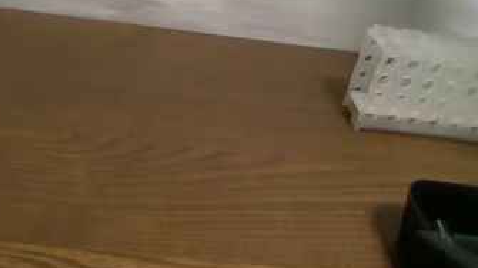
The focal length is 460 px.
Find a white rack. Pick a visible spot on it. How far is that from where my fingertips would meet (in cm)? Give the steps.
Where the fingertips would meet: at (173, 259), depth ≈ 9.6 cm
White rack: at (441, 86), depth ≈ 45.1 cm
Ahead = object depth - fingertip depth = 45.1 - 9.6 = 35.5 cm
Right of the fingertips ≈ 26.4 cm
Down from the fingertips ≈ -3.8 cm
Straight-line distance = √(ahead² + right² + down²) = √(35.5² + 26.4² + (-3.8)²) = 44.4 cm
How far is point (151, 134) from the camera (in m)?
0.426
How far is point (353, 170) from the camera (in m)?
0.414
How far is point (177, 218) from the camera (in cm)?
34.0
